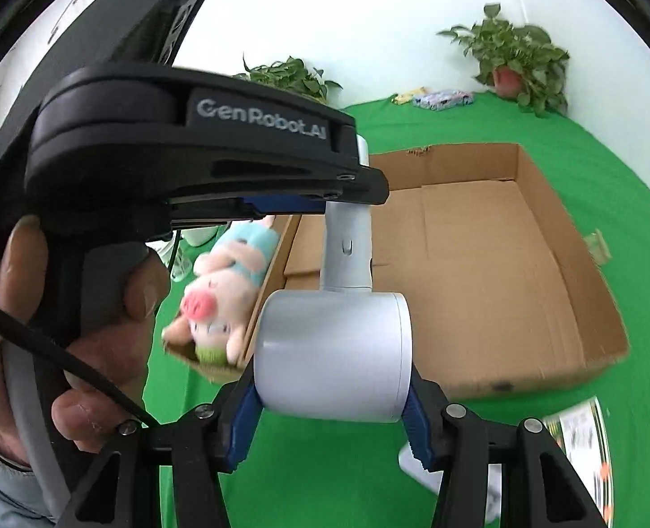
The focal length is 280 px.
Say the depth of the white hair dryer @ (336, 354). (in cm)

Around 9.2 centimetres.

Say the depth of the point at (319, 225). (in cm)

Around 37.1 centimetres.

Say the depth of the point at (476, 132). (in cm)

Around 55.5 centimetres.

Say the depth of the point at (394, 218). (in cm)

Around 40.4 centimetres.

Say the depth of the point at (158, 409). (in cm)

Around 30.3 centimetres.

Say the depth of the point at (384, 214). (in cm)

Around 41.6 centimetres.

